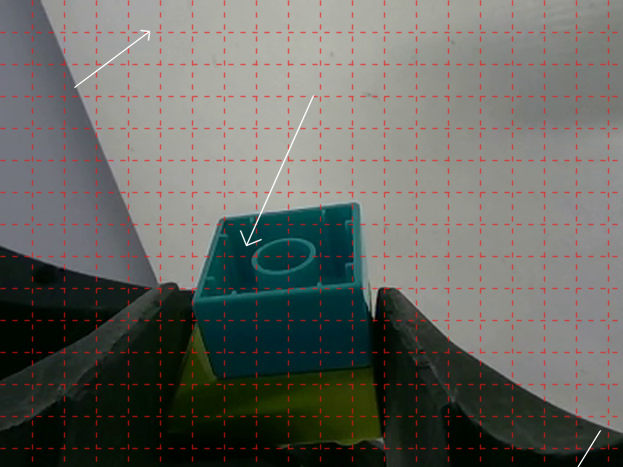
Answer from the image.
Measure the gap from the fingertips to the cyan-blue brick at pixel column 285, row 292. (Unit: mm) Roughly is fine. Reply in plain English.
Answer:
The Euclidean distance from the gripper fingertips to the cyan-blue brick at pixel column 285, row 292 is 26 millimeters.
